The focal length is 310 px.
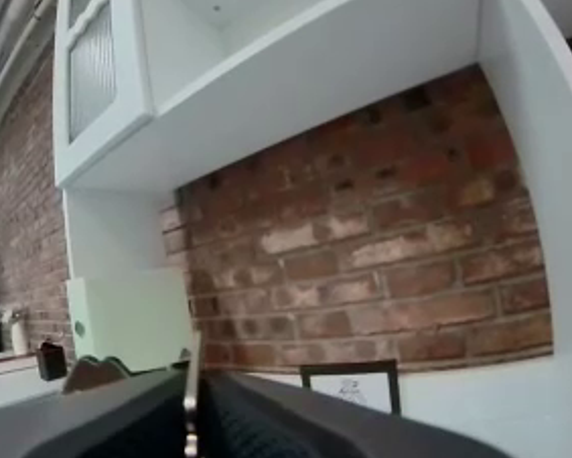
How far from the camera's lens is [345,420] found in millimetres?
76

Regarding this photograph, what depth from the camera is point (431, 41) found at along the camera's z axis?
0.339 metres

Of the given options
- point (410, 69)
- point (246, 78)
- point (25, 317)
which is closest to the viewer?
point (246, 78)

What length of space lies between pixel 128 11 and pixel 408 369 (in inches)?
29.89

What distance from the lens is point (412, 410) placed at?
438 mm

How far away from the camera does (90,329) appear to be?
411 mm

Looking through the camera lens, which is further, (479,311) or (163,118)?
(479,311)

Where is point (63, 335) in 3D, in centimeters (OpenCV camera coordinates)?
(-96.2, 49.8, 108.8)

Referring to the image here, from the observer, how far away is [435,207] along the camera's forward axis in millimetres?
509

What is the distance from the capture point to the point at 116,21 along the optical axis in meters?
0.385

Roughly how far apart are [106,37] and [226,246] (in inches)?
19.57

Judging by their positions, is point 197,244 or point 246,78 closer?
point 246,78

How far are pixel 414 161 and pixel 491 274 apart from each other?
0.730 feet

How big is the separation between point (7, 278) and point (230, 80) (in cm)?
215.7

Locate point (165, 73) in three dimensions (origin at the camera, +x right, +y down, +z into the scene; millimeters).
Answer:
(-170, -232, 393)

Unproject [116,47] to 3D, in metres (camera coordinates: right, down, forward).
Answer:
(-0.252, -0.288, 0.380)

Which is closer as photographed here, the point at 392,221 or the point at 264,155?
the point at 392,221

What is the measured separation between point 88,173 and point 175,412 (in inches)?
19.79

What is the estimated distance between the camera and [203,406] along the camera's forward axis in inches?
3.94

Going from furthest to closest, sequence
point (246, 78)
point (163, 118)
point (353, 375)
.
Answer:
point (353, 375) > point (163, 118) > point (246, 78)

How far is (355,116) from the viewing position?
0.560m

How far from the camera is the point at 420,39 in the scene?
33.1 cm

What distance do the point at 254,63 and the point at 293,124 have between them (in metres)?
0.191
